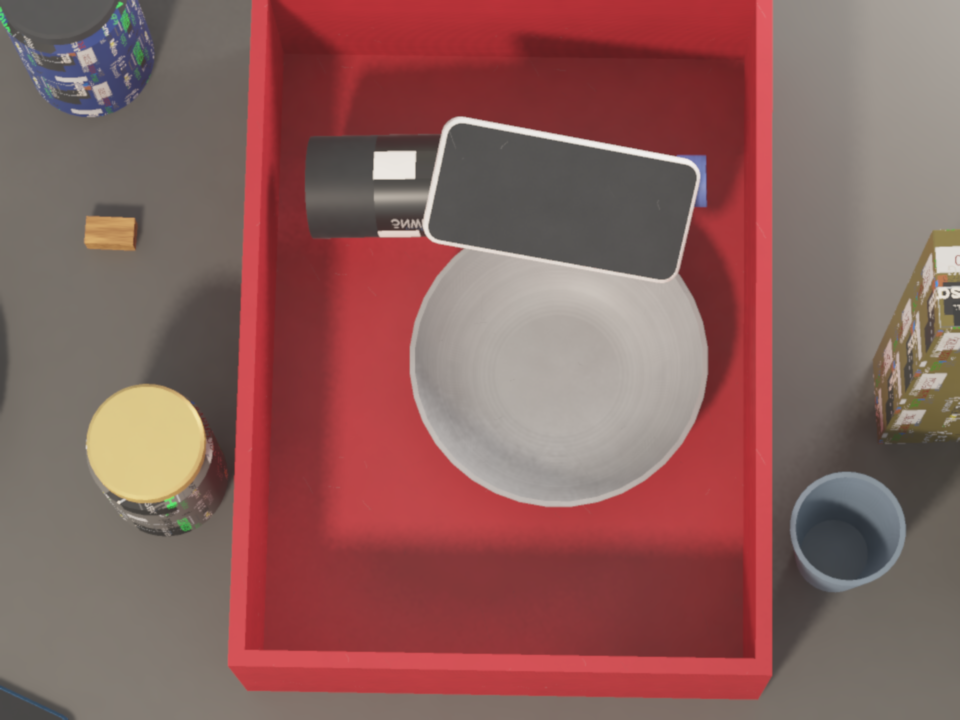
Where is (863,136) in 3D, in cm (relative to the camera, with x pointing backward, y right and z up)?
(-196.7, 23.3, 13.6)

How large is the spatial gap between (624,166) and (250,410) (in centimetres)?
25.5

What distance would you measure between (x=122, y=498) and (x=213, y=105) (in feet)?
0.93

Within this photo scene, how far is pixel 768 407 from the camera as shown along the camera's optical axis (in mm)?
1810

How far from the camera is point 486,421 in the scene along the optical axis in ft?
6.31

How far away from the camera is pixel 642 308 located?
192.9cm

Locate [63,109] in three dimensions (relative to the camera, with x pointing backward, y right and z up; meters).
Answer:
(-1.968, -0.254, 0.153)

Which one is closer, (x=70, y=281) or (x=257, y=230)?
(x=257, y=230)

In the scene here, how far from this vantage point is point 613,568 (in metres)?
1.91

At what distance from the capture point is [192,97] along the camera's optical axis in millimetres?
1981

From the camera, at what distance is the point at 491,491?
1922 millimetres

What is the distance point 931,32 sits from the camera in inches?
77.98

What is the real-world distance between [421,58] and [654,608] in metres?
0.37

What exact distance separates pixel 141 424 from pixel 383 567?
18.5 cm

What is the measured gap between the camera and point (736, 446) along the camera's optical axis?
75.78 inches
